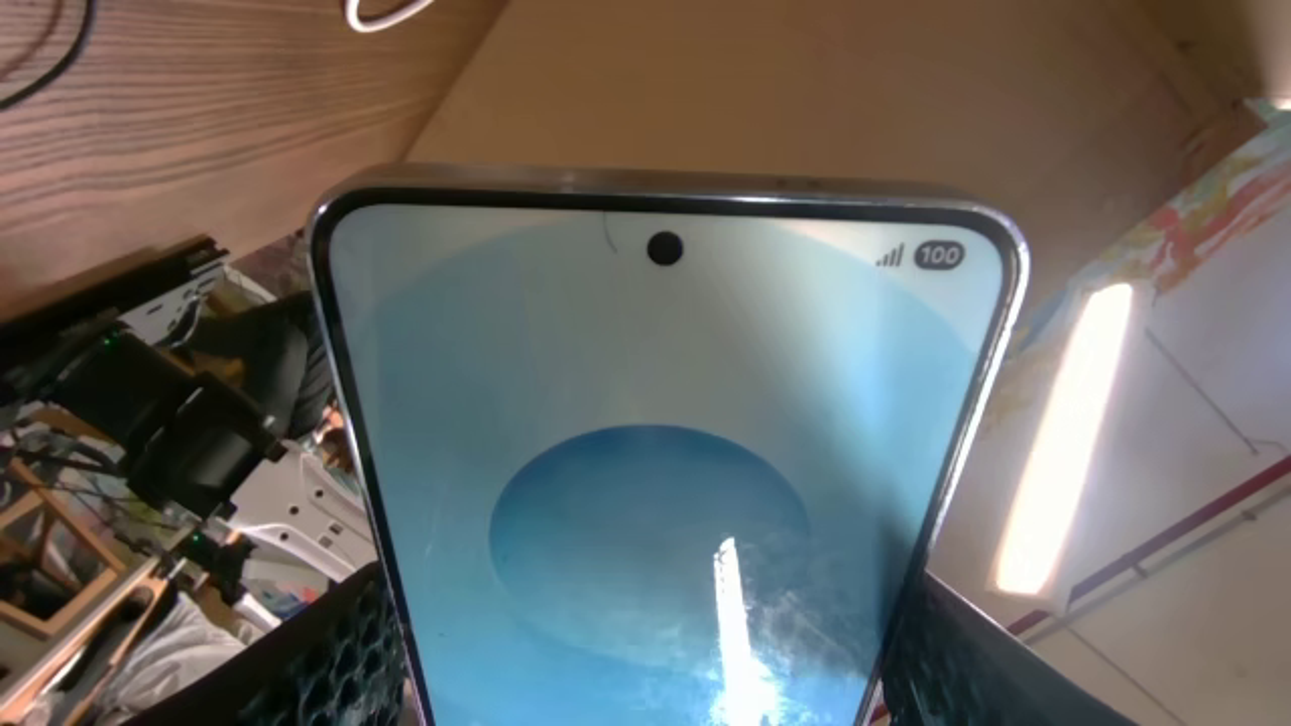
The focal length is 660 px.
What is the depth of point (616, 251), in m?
0.065
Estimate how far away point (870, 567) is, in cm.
8.3
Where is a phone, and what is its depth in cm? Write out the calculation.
Pixel: (666, 361)
Opposite edges: (356, 446), (965, 446)
Size in the image = 965 - 356 = 609 px
Real size ≈ 7.0 cm
Distance = focal length · real size / size in the image = 660 · 7.0 / 609 = 7.6 cm
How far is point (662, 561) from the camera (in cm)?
8.3
